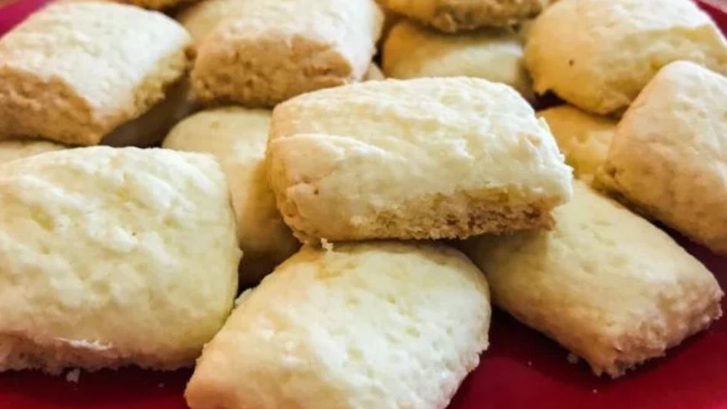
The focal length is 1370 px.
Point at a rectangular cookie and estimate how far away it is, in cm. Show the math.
Position in the image: (413, 160)
Endpoints: (267, 157), (570, 171)
Apparent span = √((570 − 267)² + (171 − 157)²) = 303 px
Physical span ≈ 5.2 cm
Depth = focal length × physical span / apparent span = 1370 × 5.2 / 303 = 23.5 cm
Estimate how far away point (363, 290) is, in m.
0.23
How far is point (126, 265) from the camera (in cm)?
23.1
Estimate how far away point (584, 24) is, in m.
0.29
